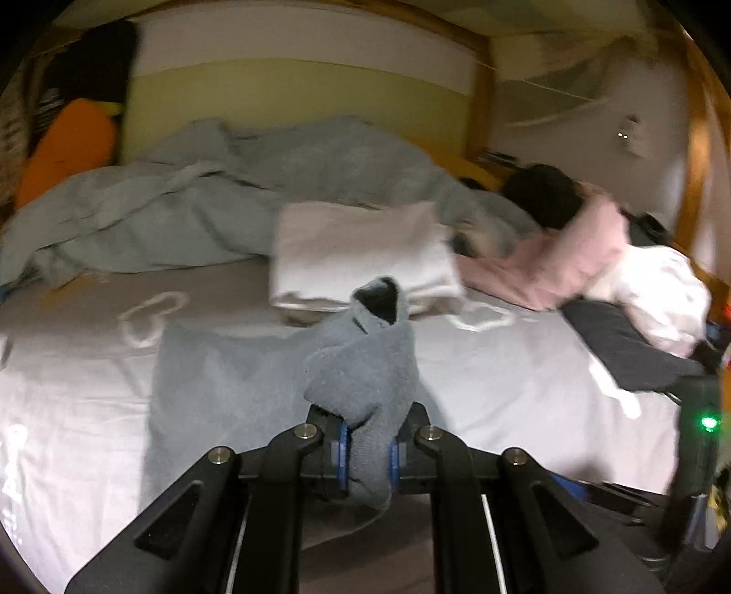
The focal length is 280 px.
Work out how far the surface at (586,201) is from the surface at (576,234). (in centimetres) 11 centimetres
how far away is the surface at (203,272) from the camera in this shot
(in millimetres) 458 millimetres
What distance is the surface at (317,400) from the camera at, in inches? 3 inches
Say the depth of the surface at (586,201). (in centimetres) 44 centimetres
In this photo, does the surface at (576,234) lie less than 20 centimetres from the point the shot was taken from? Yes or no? No
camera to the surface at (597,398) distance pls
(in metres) 0.27 metres
